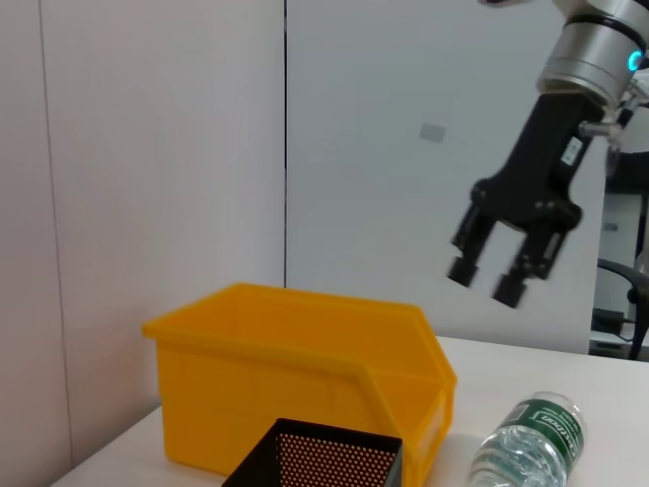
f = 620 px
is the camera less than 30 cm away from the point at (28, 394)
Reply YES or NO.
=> NO
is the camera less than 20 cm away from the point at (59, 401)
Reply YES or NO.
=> NO
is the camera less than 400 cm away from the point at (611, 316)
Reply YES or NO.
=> YES
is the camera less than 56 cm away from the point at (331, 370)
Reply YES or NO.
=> YES
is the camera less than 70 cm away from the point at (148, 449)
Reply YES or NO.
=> YES
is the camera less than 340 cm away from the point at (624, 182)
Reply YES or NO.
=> YES
